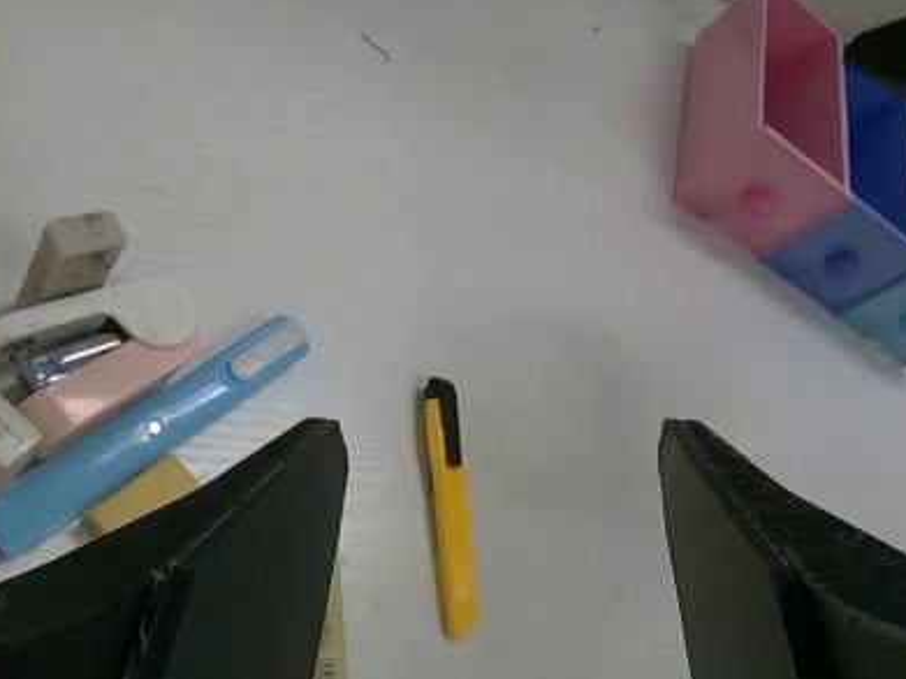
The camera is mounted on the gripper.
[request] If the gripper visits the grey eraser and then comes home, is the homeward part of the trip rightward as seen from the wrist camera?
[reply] yes
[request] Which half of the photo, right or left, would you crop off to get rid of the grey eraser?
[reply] left
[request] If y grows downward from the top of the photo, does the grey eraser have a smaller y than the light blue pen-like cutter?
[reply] yes
